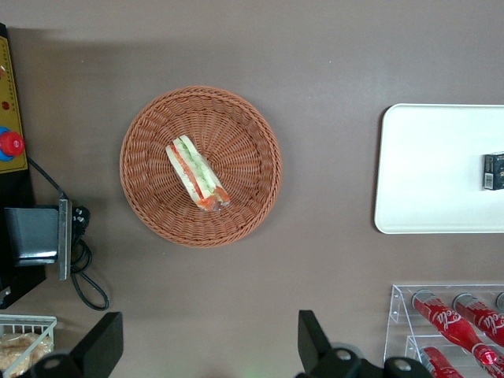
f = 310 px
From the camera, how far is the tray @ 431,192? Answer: 0.636 m
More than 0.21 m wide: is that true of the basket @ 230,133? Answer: yes
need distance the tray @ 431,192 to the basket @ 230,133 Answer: 0.435 m
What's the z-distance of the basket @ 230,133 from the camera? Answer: 0.581 m
